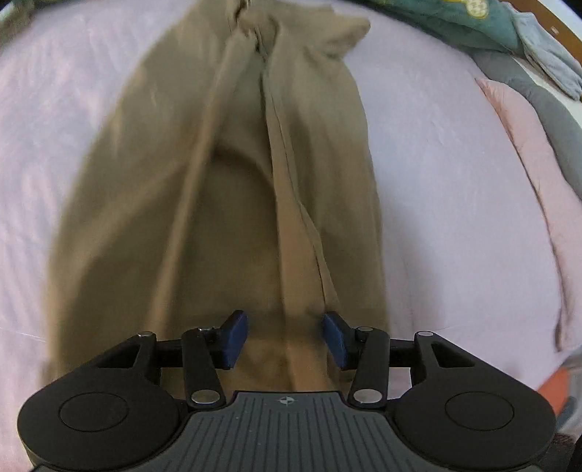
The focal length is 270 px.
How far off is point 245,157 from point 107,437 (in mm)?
203

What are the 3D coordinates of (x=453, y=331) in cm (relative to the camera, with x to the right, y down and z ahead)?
(18.7, 10.8, 26.4)

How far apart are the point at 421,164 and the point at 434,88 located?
22.6cm

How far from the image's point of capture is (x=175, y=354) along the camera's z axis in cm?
8.5

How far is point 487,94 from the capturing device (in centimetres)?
54.7

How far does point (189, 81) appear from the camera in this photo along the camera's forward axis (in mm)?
231

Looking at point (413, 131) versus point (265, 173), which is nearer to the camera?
point (265, 173)

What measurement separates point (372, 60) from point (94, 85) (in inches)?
15.74

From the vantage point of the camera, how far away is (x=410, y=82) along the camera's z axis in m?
0.387

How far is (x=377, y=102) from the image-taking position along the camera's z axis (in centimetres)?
33.8

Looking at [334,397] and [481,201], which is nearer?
[334,397]

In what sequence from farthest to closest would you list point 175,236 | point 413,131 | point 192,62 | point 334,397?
point 413,131
point 192,62
point 175,236
point 334,397

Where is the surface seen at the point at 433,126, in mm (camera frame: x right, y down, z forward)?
(218, -172, 361)

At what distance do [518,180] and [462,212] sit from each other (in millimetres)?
285

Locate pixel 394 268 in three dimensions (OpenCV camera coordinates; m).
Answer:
(0.103, 0.032, 0.261)

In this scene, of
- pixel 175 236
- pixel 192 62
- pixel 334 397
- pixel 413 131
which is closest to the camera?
pixel 334 397

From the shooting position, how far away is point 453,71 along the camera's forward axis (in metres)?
0.508

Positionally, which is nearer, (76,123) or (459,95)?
(76,123)

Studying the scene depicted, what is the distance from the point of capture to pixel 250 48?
0.928 ft

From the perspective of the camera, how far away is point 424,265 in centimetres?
27.6

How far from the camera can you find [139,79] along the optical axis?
21.6 centimetres

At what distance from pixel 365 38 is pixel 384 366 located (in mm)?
532

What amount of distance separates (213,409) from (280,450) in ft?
0.067
